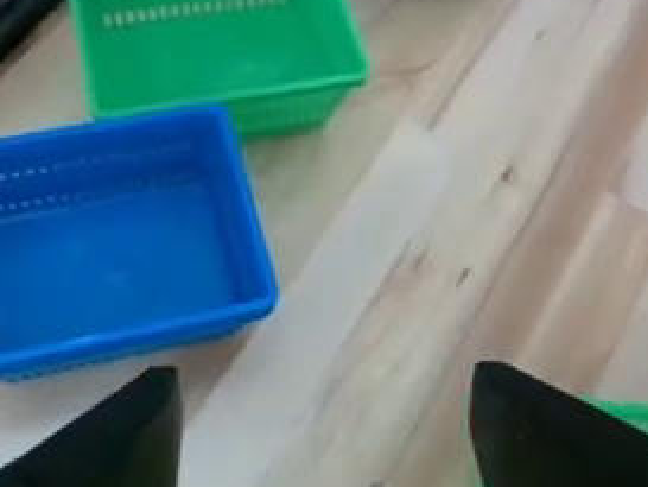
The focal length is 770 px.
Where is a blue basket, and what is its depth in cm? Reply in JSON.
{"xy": [96, 248], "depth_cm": 42.4}
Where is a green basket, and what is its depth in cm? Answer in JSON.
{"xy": [212, 20], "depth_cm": 49.6}
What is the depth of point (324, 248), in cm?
45.2
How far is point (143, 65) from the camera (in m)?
0.488
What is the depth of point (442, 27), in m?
0.528
